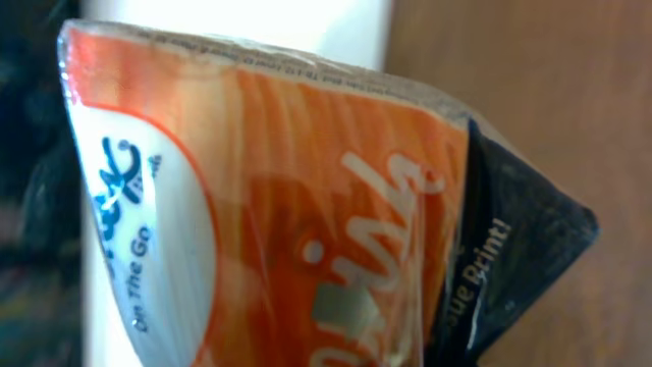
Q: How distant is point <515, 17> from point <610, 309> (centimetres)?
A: 33.6 centimetres
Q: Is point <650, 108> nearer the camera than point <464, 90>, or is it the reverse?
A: point <650, 108>
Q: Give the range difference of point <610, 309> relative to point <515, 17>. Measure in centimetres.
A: -5.9 centimetres
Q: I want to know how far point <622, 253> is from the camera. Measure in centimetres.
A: 32.4 centimetres
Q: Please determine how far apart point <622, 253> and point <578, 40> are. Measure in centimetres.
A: 22.4 centimetres
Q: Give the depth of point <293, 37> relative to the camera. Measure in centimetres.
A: 42.0 centimetres
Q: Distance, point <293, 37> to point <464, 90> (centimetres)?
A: 23.4 centimetres
